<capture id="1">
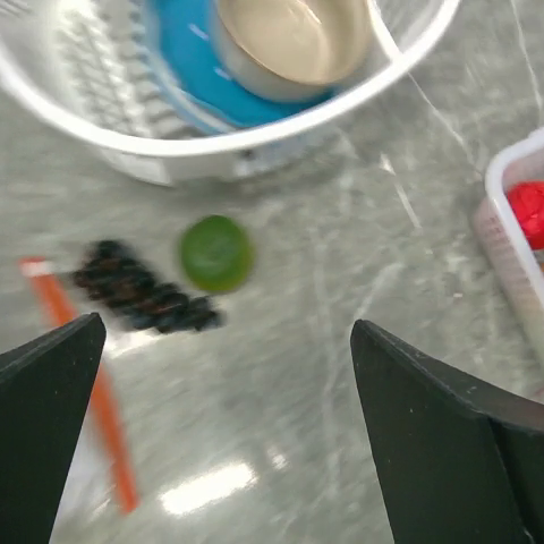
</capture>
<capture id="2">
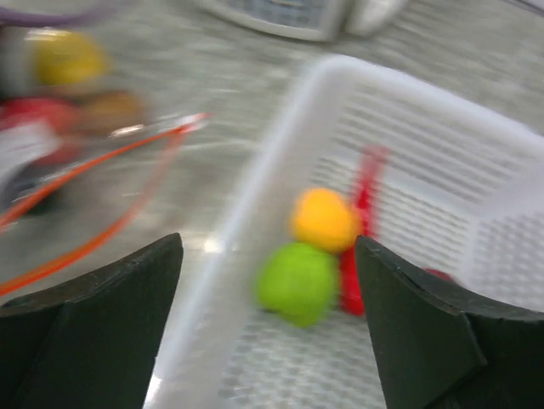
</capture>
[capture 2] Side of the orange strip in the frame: left.
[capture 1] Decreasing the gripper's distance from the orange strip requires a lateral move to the left.
